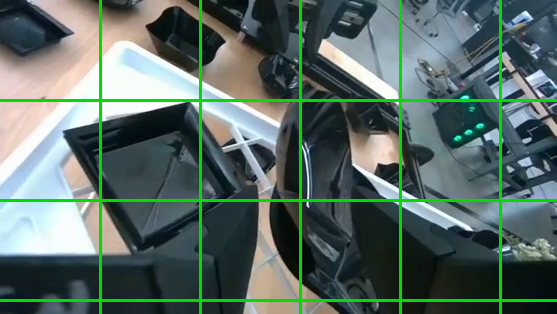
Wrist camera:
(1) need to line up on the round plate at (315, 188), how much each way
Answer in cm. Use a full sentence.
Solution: Centering the claw on the round plate at (315, 188) means moving it 0.5 cm to the right and 0.2 cm up.
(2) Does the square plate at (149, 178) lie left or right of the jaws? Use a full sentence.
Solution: From the hand's current position, the square plate at (149, 178) is to the left.
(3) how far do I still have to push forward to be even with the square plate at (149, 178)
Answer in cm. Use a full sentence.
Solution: The forward distance from the fingertips along the approach axis to the square plate at (149, 178) is 2.6 cm.
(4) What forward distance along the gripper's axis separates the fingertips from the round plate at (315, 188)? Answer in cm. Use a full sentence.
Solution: Projected onto the approach axis, the distance from the fingertips to the round plate at (315, 188) comes to 1.1 cm.
